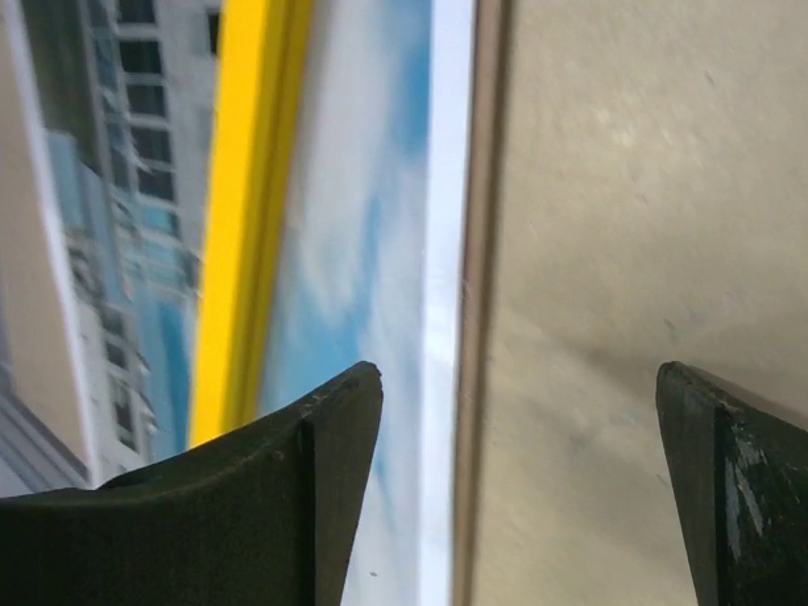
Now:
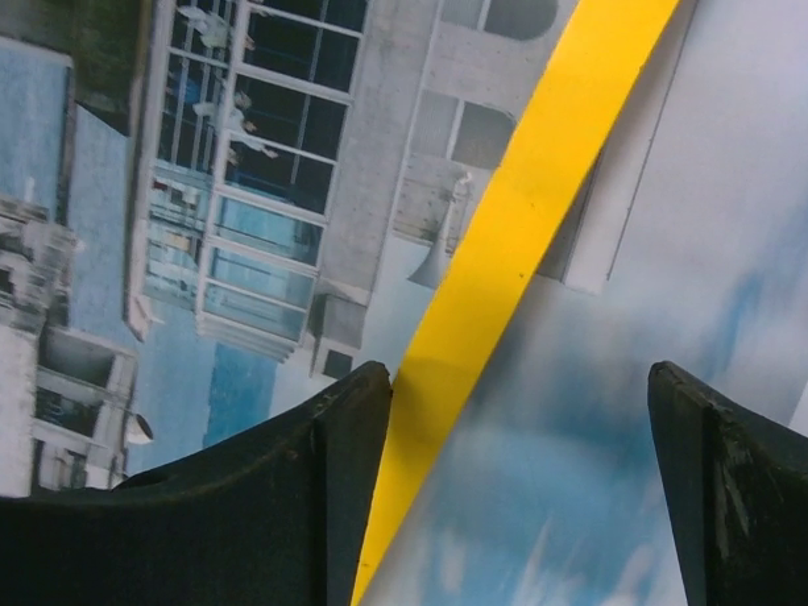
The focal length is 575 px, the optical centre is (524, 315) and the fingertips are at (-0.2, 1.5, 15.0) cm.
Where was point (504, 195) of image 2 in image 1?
[222, 165]
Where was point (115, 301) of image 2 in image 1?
[117, 281]
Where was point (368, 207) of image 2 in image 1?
[191, 194]
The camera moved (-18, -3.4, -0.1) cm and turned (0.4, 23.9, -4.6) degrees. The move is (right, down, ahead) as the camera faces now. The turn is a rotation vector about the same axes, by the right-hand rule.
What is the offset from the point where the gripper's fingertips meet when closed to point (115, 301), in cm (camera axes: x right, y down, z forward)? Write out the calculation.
In image 1: (117, 281)
Lens distortion: small
With the camera's turn undone = (117, 281) rotated by (-0.4, -23.9, 4.6) degrees = (-431, 201)
Parallax in x = -431 - 115 = -546 px
Pixels from centre = -431 - 524 = -955 px
Depth = (focal length · move right - pixels from centre · move ahead) / parallax = (575 · (-18) - (-955) · (-0.1)) / (-546) = (-10350 - 95.5) / (-546) = -10445.5 / (-546) = 19.1 cm
Right of the camera ≈ -13.8 cm
Down from the camera ≈ -0.5 cm
From the fingertips = (right, down, depth) - fingertips = (-13.8, -0.5, 19.1) - (-0.2, 1.5, 15.0) = (-13.6, -2.0, 4.1) cm
Would closing now pinch that exact spot? no
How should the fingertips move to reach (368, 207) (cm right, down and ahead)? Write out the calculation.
In image 1: (191, 194)
Lens distortion: small
With the camera's turn undone = (191, 194) rotated by (-0.4, -23.9, 4.6) degrees = (-245, 92)
Parallax in x = -245 - 368 = -613 px
Pixels from centre = -245 - 524 = -769 px
Depth = (focal length · move right - pixels from centre · move ahead) / parallax = (575 · (-18) - (-769) · (-0.1)) / (-613) = (-10350 - 76.9) / (-613) = -10426.9 / (-613) = 17.0 cm
Right of the camera = (x - centre x) · depth / focal length = (368 - 524) · 17.0 / 575 = -4.6 cm
Down from the camera = (y - centre y) · depth / focal length = (207 - 315) · 17.0 / 575 = -3.2 cm
From the fingertips = (right, down, depth) - fingertips = (-4.6, -3.2, 17.0) - (-0.2, 1.5, 15.0) = (-4.4, -4.7, 2.0) cm
Would closing now pinch that exact spot? no
